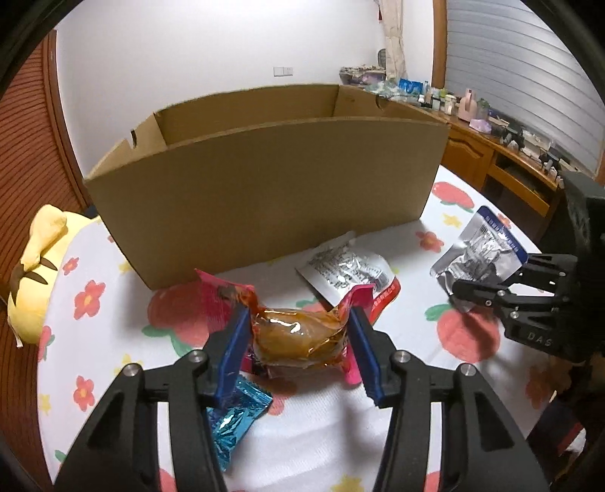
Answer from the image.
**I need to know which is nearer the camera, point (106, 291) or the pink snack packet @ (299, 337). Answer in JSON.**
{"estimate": "pink snack packet @ (299, 337)"}

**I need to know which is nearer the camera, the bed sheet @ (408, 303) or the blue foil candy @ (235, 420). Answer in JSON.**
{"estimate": "blue foil candy"}

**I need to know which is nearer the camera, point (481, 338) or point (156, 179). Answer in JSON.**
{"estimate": "point (156, 179)"}

